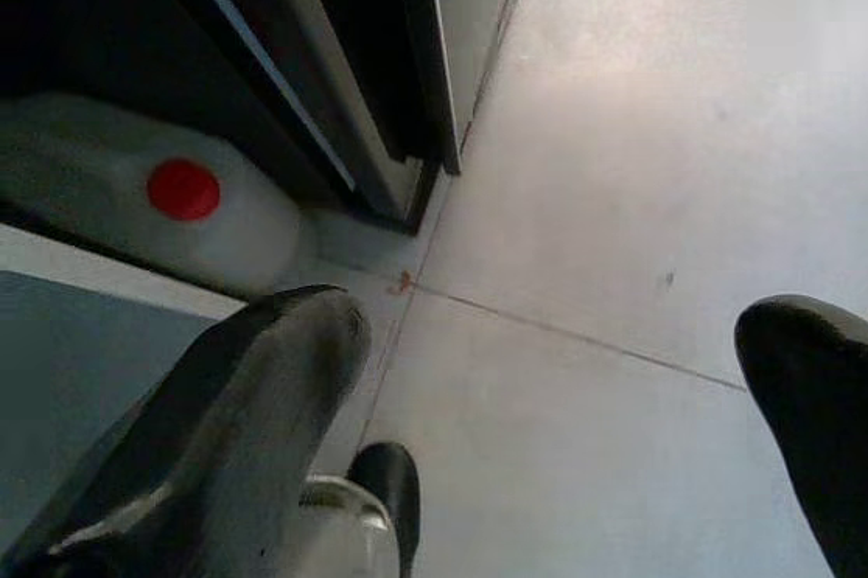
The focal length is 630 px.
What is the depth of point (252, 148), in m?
0.481
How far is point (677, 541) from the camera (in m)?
0.616
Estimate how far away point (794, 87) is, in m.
0.708
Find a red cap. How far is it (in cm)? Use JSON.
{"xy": [187, 193], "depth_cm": 42.7}
